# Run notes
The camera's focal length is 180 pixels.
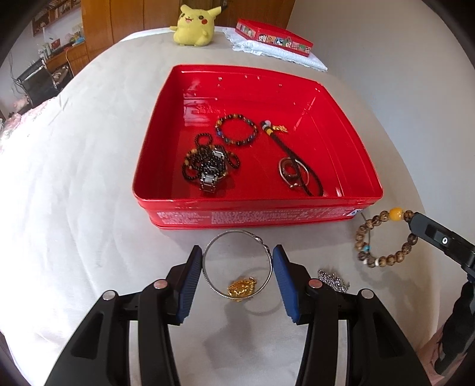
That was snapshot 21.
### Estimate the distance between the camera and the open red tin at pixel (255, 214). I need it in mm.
From where the picture was taken, the open red tin at pixel (255, 214) is about 151mm away.

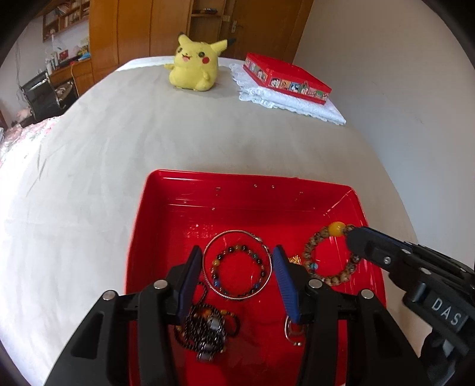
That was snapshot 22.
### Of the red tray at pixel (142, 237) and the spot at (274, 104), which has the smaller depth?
The red tray at pixel (142, 237) and the spot at (274, 104) differ in depth, and the closer of them is the red tray at pixel (142, 237).

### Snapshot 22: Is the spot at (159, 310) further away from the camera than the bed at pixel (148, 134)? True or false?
False.

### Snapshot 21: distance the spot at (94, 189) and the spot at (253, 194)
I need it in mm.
The direct distance between the spot at (94, 189) and the spot at (253, 194) works out to 197mm.

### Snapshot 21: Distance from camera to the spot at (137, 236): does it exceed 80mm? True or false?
True.

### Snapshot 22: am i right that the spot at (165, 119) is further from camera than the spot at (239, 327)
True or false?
True.

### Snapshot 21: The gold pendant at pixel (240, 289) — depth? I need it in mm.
The camera is separated from the gold pendant at pixel (240, 289) by 154mm.

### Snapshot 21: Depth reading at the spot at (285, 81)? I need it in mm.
The spot at (285, 81) is at a depth of 248mm.

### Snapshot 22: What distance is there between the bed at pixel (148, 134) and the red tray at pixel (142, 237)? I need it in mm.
A string stretched from the bed at pixel (148, 134) to the red tray at pixel (142, 237) would measure 224mm.

